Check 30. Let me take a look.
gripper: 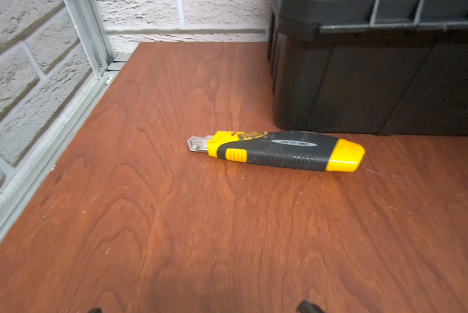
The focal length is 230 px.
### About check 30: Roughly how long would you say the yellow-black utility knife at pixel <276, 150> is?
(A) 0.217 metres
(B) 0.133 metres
(B) 0.133 metres

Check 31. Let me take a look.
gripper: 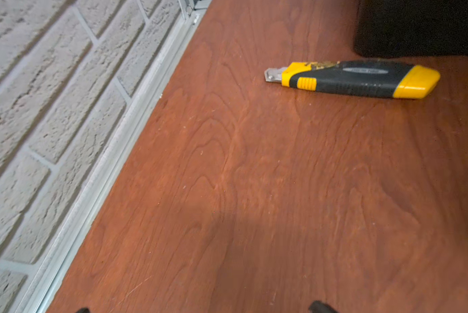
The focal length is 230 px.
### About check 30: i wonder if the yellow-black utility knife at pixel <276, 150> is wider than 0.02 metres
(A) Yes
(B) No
(A) Yes

